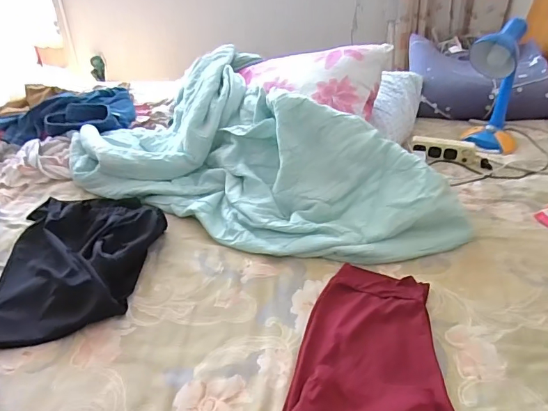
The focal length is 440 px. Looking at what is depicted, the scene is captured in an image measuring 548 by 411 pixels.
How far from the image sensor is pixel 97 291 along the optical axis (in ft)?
2.546

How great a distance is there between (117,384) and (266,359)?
0.741ft

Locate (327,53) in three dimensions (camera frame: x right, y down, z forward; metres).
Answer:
(0.152, -0.430, 1.261)

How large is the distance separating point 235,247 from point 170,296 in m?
0.174

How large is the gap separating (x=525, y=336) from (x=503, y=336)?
0.035 metres

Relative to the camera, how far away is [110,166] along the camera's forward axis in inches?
43.32

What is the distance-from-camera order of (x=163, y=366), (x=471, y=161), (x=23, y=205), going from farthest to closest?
1. (x=471, y=161)
2. (x=23, y=205)
3. (x=163, y=366)

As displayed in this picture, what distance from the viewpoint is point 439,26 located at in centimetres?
236.1

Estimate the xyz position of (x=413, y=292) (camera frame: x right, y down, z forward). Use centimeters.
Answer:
(24.5, 15.2, 78.1)

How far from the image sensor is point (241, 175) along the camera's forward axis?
103.4 centimetres

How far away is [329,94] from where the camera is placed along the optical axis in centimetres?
115.3

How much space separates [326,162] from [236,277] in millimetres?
331

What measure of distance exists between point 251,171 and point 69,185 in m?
0.525

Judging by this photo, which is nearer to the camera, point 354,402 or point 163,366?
point 354,402

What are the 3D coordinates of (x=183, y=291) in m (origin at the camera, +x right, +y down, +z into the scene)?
(-0.168, 0.160, 0.827)

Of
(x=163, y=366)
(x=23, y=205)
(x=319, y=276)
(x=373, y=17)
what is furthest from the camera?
(x=373, y=17)

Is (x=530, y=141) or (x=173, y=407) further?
(x=530, y=141)

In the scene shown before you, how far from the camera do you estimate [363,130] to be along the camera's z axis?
40.35 inches

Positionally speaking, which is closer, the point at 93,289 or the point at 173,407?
the point at 173,407

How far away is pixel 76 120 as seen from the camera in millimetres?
1343

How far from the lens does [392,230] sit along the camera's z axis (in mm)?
904

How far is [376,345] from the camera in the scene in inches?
27.59

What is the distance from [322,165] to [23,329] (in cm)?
65.4
